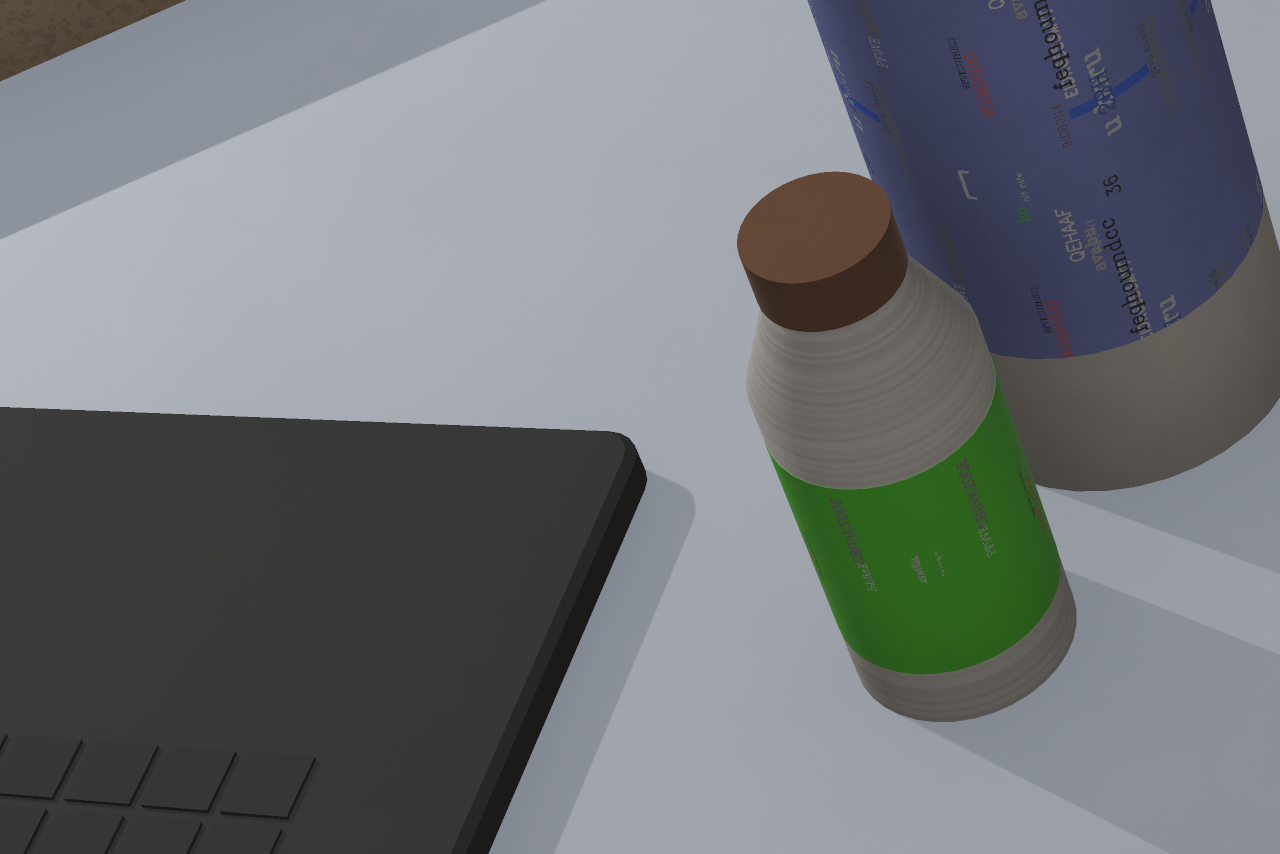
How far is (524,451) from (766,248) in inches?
5.99

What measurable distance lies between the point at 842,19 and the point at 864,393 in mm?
75

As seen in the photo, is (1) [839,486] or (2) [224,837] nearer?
(1) [839,486]

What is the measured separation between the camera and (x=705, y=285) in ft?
3.408

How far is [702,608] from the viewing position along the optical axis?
3.174 ft

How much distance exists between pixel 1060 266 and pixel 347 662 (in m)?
0.177

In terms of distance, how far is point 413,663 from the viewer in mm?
964

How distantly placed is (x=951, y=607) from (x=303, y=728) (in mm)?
147

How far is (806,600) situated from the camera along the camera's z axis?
3.149 ft

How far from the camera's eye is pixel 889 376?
0.865 m

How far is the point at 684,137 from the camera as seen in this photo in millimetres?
1077

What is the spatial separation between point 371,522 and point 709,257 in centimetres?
10.6

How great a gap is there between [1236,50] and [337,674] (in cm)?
25.3

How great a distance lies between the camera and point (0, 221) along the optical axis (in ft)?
3.718

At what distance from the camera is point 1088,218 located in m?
0.903

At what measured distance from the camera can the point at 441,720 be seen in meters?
0.950

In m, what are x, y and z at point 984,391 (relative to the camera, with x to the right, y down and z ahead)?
(0.066, -0.007, 0.880)

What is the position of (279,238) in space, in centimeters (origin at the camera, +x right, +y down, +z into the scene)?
(-8.6, -4.5, 109.6)

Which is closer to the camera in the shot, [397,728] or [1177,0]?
[1177,0]

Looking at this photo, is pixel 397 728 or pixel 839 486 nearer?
pixel 839 486

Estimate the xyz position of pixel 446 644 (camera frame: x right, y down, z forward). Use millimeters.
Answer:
(-41, 46, 965)
